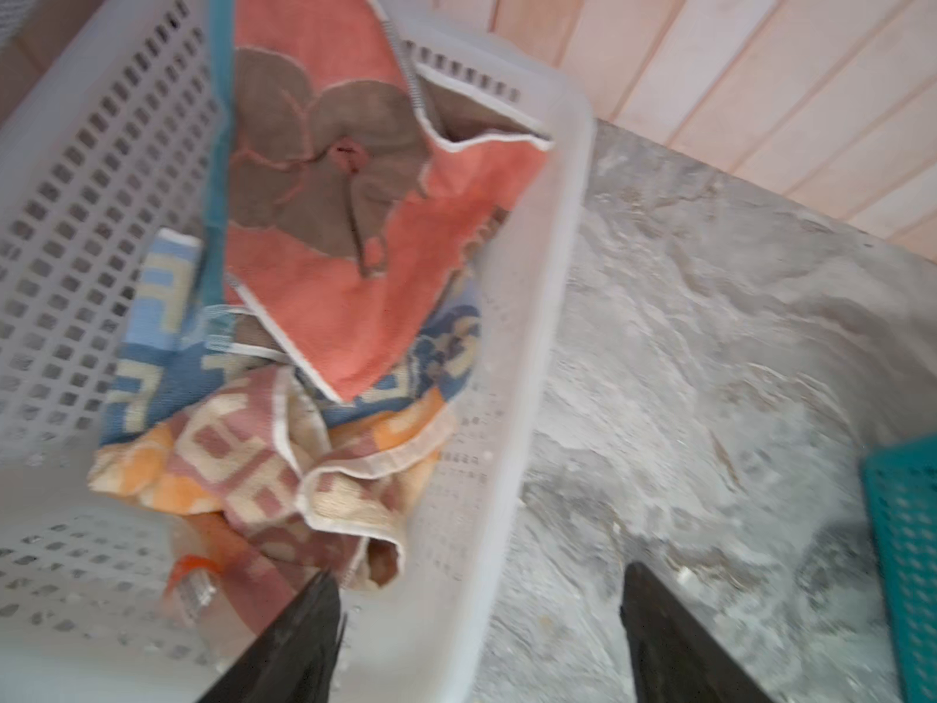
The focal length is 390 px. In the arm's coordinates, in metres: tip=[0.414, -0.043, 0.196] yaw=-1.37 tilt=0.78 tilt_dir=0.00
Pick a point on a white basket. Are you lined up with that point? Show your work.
White basket: pixel (48, 562)
Where the gripper would land, going straight down: (430, 535)
Gap right in the image ≈ -0.172 m
Gap up in the image ≈ -0.007 m
Image right, in the arm's axes = (cos(yaw), sin(yaw)) = (cos(-1.37), sin(-1.37)) = (0.199, -0.980)
Image up, in the arm's axes = (-sin(yaw), cos(yaw)) = (0.980, 0.199)
Move = gap right * image right + gap up * image up = -0.172 * (0.199, -0.980) + (-0.007) * (0.980, 0.199) = (-0.041, 0.167) m
New position = tip + move = (0.414, -0.043) + (-0.041, 0.167) = (0.373, 0.124) m
Distance to move = sqrt((-0.041)^2 + 0.167^2) = 0.172 m
Lined up (within 0.02 m)? 0.172 >= 0.02, so no
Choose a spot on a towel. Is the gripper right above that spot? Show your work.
Towel: pixel (383, 167)
Where the gripper would land, going straight down: (430, 535)
Gap right in the image ≈ -0.041 m
Gap up in the image ≈ 0.229 m
Image right, in the arm's axes = (cos(yaw), sin(yaw)) = (cos(-1.37), sin(-1.37)) = (0.199, -0.980)
Image up, in the arm's axes = (-sin(yaw), cos(yaw)) = (0.980, 0.199)
Move = gap right * image right + gap up * image up = -0.041 * (0.199, -0.980) + 0.229 * (0.980, 0.199) = (0.216, 0.086) m
New position = tip + move = (0.414, -0.043) + (0.216, 0.086) = (0.630, 0.043) m
Distance to move = sqrt(0.216^2 + 0.086^2) = 0.232 m
Lined up (within 0.02 m)? 0.232 >= 0.02, so no
